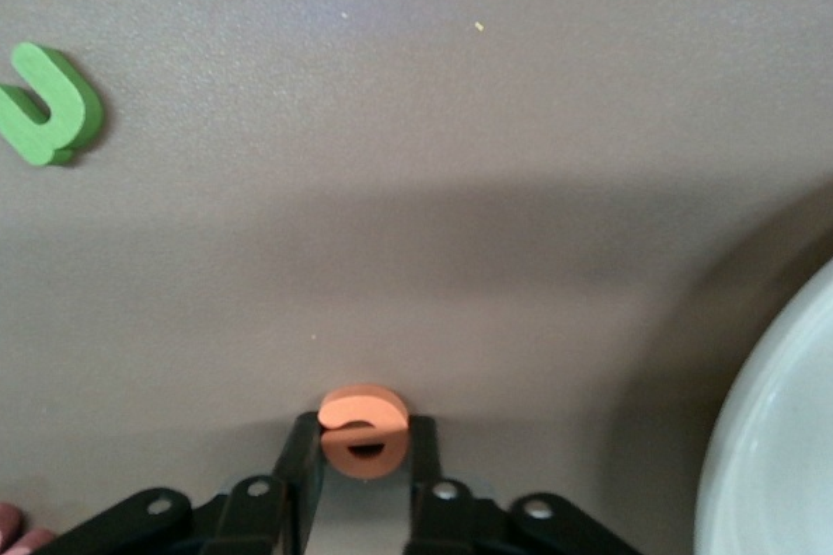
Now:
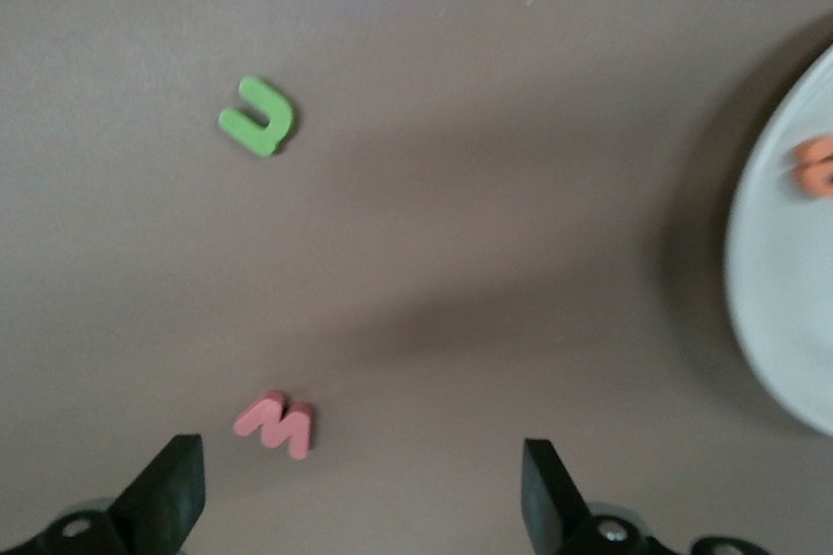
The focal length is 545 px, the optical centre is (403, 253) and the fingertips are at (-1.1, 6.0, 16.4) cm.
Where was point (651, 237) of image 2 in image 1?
[595, 418]
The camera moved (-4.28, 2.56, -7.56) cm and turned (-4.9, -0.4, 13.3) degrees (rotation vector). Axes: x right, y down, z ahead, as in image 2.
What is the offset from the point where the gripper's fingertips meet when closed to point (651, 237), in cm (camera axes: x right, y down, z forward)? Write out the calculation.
Match in image 1: (595, 418)
Lens distortion: small
Corrected for the turn = (595, 418) rotated by (4.9, 0.4, -13.3) degrees = (623, 321)
Shift in y = 321 - 237 = 84 px
Pixels from centre = 321 - 253 = 68 px
Depth = (focal length * move down - pixels from centre * move ahead) / shift = (545 * 2.56 - 68 * (-7.56)) / 84 = (1395.2 - (-514.08)) / 84 = 1909.28 / 84 = 22.7 cm
Right of the camera = (x - centre x) * depth / focal length = (651 - 403) * 22.7 / 545 = 10.3 cm
Down from the camera = (y - centre y) * depth / focal length = (237 - 253) * 22.7 / 545 = -0.7 cm
From the fingertips = (right, down, depth) - fingertips = (10.3, -0.7, 22.7) - (-1.1, 6.0, 16.4) = (11.4, -6.7, 6.3) cm
Between the fingers? no
